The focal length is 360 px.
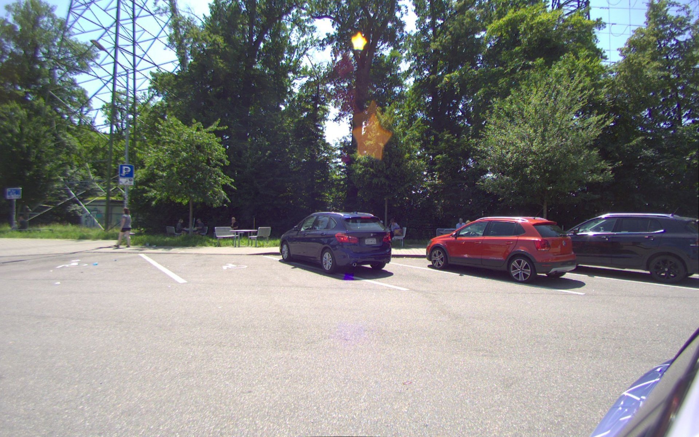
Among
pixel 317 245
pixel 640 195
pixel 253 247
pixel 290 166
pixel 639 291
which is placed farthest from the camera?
pixel 290 166

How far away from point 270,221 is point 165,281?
69.1 feet

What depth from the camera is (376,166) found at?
1789 centimetres

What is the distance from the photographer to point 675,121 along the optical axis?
78.5ft

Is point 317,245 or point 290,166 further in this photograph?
point 290,166

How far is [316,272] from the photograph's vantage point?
366 inches

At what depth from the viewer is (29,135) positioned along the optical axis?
2740 centimetres

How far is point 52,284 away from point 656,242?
1348cm

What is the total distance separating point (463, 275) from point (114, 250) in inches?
521

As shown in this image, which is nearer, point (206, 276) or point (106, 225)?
point (206, 276)

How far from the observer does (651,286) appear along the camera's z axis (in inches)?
302

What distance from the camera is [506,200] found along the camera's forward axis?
19102 millimetres

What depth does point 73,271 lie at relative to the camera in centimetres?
918

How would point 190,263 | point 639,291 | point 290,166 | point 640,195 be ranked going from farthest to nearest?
point 290,166
point 640,195
point 190,263
point 639,291

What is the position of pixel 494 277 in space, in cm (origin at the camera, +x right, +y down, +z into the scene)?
(363, 147, 876)

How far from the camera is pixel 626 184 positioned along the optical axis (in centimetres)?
1974

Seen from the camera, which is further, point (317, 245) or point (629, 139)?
point (629, 139)

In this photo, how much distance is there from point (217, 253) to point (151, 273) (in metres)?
4.56

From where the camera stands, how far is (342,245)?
8.91m

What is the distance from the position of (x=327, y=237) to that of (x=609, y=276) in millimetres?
7098

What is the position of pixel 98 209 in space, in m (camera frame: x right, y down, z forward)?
(-25.58, -0.49, 37.50)

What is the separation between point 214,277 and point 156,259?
177 inches

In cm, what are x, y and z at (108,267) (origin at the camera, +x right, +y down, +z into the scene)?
(-657, 141, 1006)
